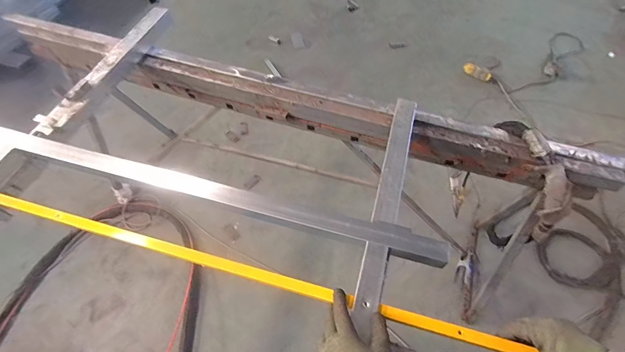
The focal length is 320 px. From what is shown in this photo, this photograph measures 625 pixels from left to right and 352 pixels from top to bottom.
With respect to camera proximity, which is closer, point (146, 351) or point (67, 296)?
point (146, 351)

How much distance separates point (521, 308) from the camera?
4.045 feet

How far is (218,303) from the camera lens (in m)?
1.348

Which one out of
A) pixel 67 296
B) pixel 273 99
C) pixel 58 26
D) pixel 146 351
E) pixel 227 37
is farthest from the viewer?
pixel 227 37

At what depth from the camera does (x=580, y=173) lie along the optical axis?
738 mm

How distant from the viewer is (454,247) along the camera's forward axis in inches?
51.73

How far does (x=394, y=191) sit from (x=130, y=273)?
1271 millimetres

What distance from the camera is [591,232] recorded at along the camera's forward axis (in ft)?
4.610

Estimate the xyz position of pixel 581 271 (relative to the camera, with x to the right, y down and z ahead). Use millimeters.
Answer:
(1200, 423, 1350)

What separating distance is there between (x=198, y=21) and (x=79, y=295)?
6.508 feet

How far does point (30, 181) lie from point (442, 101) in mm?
1943

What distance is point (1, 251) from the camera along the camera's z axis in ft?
5.005

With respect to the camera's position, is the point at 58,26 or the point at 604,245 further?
the point at 604,245

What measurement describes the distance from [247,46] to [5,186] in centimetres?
165.4

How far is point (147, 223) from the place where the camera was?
1567mm

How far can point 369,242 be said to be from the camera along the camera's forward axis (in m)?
0.587

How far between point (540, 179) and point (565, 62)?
1.763 metres

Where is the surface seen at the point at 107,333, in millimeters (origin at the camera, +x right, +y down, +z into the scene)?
(-815, 626, 1316)

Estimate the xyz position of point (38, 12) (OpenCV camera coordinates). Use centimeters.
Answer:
(-174.9, -104.7, 211.2)

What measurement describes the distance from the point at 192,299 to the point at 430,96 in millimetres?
1773

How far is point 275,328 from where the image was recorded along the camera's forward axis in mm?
1317

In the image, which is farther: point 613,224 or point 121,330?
point 613,224

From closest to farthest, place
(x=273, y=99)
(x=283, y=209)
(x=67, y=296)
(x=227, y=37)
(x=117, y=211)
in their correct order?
(x=283, y=209), (x=273, y=99), (x=67, y=296), (x=117, y=211), (x=227, y=37)
